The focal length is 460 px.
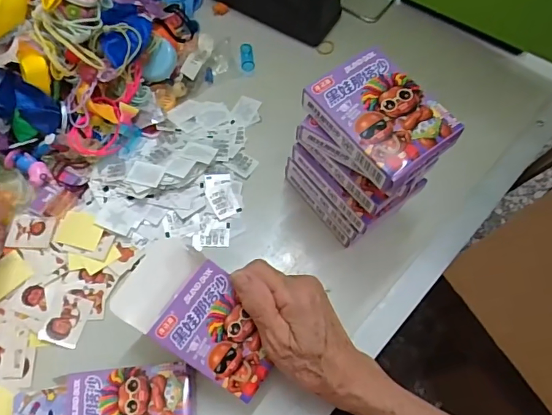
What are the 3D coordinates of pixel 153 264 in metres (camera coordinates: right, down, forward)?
(-0.088, 0.041, 0.328)

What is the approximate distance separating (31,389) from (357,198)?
0.293 metres

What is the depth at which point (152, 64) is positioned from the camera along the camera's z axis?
445 millimetres

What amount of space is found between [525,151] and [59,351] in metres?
0.461

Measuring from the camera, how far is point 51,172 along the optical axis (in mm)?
429

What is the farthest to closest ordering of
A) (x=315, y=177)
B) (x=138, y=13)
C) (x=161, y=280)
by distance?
(x=138, y=13), (x=315, y=177), (x=161, y=280)

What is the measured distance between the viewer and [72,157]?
0.430m

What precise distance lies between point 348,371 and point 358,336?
6.1 cm

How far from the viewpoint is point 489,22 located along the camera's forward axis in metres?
0.548

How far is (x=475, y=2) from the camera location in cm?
55.8

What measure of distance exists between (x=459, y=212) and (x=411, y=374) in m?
0.707

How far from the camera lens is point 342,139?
0.314 m

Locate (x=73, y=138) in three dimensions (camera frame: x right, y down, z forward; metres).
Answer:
(-0.186, -0.063, 0.420)

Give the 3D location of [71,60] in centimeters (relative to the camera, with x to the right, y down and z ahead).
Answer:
(-18.5, -13.3, 41.4)

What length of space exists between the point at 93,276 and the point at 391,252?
0.862 ft

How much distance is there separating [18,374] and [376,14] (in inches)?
20.25

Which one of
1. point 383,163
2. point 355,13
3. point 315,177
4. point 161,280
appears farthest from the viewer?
point 355,13

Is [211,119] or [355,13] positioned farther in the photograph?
[355,13]

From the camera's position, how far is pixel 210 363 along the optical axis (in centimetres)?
32.0

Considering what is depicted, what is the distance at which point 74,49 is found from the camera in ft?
1.342

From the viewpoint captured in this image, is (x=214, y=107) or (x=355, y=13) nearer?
(x=214, y=107)

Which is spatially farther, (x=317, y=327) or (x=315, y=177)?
(x=315, y=177)

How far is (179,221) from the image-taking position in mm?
413
